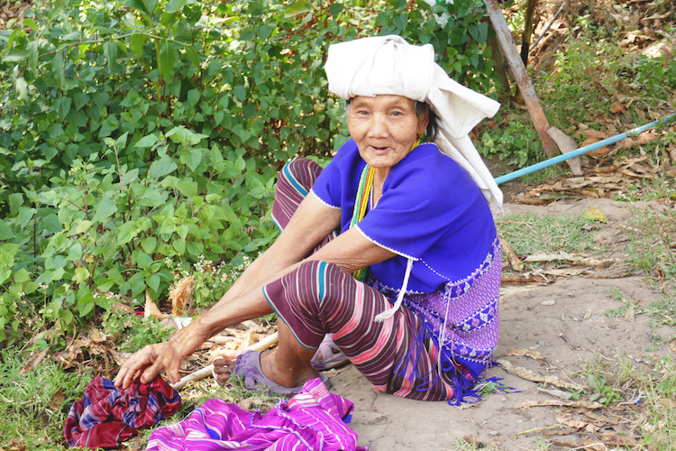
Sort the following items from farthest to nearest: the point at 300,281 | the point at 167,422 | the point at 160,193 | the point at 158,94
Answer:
the point at 158,94 > the point at 160,193 > the point at 167,422 > the point at 300,281

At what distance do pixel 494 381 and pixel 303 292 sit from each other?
0.85 metres

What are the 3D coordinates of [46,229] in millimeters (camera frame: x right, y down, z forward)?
(-1528, 21, 3160)

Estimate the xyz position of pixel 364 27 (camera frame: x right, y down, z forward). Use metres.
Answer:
(0.19, -1.42, 4.34)

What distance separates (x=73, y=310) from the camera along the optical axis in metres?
2.82

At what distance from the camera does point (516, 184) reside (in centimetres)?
449

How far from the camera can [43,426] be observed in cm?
234

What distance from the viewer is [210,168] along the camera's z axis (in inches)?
140

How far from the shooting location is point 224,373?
97.0 inches

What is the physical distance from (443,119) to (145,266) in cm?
168

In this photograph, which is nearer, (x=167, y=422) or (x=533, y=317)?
(x=167, y=422)

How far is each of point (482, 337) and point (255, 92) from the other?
255 centimetres

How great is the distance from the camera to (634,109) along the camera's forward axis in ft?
15.0

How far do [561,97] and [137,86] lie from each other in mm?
3223

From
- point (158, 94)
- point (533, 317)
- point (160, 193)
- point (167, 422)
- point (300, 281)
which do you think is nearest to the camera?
point (300, 281)

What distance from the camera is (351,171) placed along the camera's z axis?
7.50 feet

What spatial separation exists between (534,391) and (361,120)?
1.13 metres

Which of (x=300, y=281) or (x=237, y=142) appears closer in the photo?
(x=300, y=281)

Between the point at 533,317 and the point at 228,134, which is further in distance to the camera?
the point at 228,134

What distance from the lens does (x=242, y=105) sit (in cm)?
409

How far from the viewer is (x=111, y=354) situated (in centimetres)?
271

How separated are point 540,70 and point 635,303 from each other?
3489 millimetres

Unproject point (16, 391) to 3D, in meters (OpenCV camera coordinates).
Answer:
(-1.29, 0.67, 2.42)
